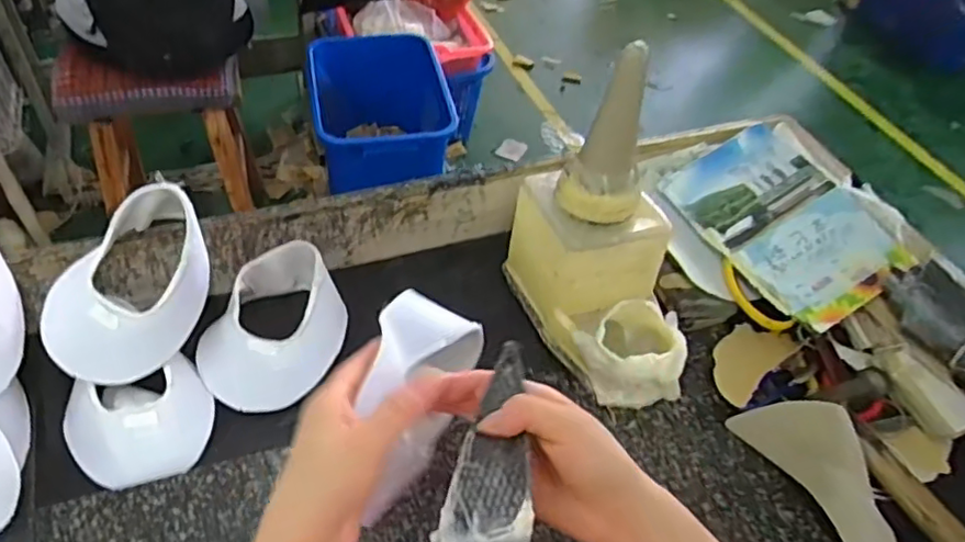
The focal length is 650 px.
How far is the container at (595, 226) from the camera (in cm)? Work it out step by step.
Edge pixels: (625, 46), (674, 401)
Real size ≈ 30.8 cm
Apparent size = √((674 − 625)² + (401 − 46)²) = 358 px
Distance = focal length × real size ÷ apparent size = 650 × 30.8 ÷ 358 = 55.9 cm
